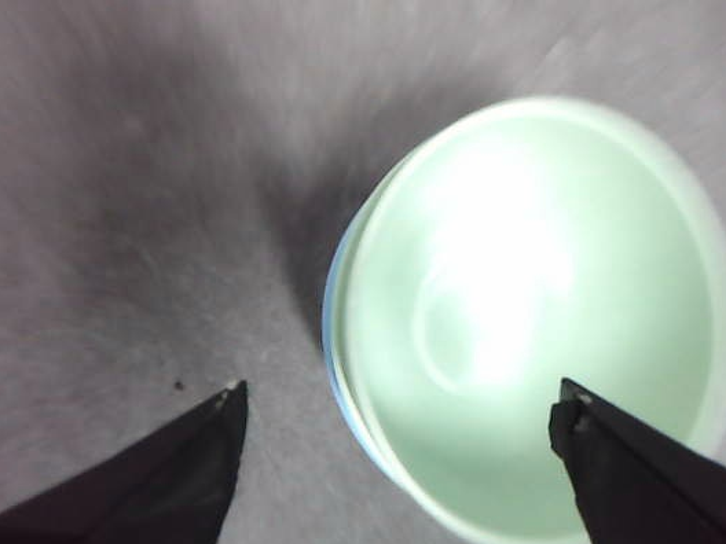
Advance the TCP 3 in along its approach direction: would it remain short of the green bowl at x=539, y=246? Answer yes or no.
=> Yes
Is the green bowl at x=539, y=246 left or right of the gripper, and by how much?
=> Roughly 2.3 in to the right for the green bowl at x=539, y=246.
